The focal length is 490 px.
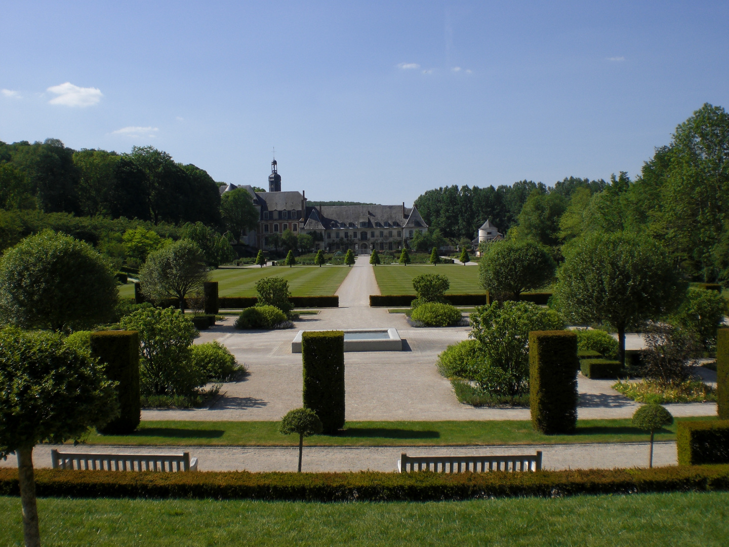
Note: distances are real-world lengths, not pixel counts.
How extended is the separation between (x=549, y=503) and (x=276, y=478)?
342cm

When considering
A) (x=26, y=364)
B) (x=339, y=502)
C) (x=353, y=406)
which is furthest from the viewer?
(x=353, y=406)

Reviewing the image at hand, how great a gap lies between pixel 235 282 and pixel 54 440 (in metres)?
38.5

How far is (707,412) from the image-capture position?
11.2 metres

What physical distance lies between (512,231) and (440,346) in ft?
195

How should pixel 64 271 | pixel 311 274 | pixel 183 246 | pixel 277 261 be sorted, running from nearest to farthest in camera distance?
pixel 64 271 < pixel 183 246 < pixel 311 274 < pixel 277 261

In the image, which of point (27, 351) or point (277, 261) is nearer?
point (27, 351)

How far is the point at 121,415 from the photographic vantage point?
32.2 feet

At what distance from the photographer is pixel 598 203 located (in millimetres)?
50656

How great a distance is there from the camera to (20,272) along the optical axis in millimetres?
15922

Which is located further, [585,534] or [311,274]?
[311,274]

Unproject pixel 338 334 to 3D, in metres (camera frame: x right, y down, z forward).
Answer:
(-0.53, 1.26, 10.20)

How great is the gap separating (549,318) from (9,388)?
11.3 metres

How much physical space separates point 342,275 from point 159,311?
3876 centimetres

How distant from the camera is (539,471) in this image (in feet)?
21.9

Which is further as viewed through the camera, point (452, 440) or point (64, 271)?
point (64, 271)

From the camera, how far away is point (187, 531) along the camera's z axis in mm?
5152

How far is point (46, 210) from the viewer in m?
58.0

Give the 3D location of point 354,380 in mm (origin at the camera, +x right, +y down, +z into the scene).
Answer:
(-288, 3114, 14352)

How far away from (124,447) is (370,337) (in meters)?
11.0

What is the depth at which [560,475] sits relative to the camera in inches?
258

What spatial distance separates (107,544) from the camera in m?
4.80

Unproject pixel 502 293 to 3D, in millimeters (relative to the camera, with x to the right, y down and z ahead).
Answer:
(6746, 978, 24016)
